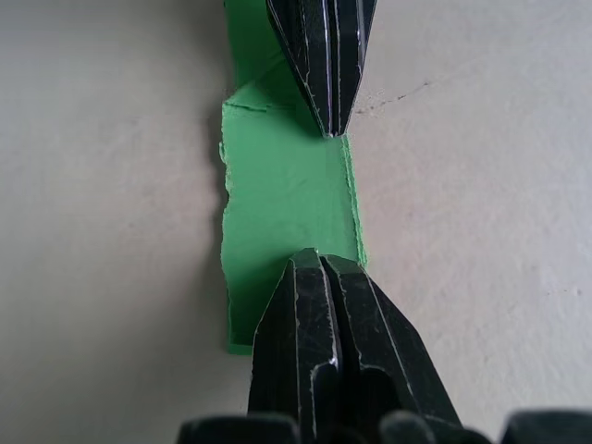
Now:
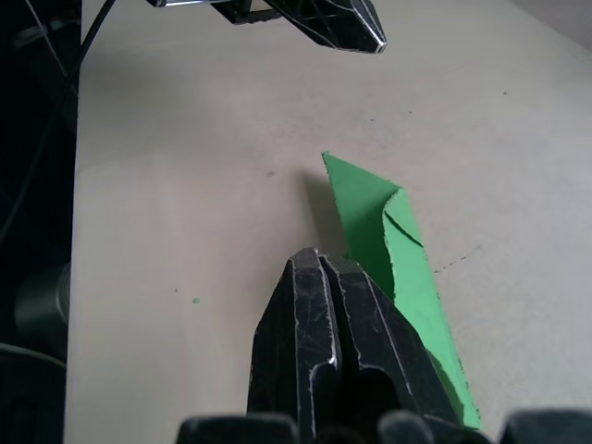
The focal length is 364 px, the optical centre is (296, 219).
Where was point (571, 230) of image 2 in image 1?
[575, 50]
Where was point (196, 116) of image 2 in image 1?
out of view
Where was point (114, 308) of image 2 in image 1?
out of view
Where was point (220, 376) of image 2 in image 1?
[20, 218]
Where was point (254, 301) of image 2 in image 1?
[86, 113]
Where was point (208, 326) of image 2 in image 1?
[8, 147]
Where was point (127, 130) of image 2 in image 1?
out of view
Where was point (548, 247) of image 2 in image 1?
[535, 71]
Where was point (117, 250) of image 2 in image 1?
out of view
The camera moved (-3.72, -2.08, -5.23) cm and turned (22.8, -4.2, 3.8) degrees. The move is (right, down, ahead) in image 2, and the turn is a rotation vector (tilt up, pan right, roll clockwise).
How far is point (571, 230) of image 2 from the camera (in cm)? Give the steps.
Match in image 1: (575, 50)
Lens distortion: small
Corrected for the turn = (575, 50) rotated by (-22.8, 4.2, -3.8) degrees = (580, 183)
Disparity in y = 183 - 230 = -47 px
Pixels from centre = 183 - 219 = -36 px
Depth = (focal length * move down - pixels from centre * move ahead) / disparity = (364 * (-2.08) - (-36) * (-5.23)) / (-47) = (-757.12 - 188.28) / (-47) = -945.4 / (-47) = 20.1 cm
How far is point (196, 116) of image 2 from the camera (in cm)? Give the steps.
Match in image 1: out of view, so can't triangulate
Estimated depth ≈ 25.5 cm
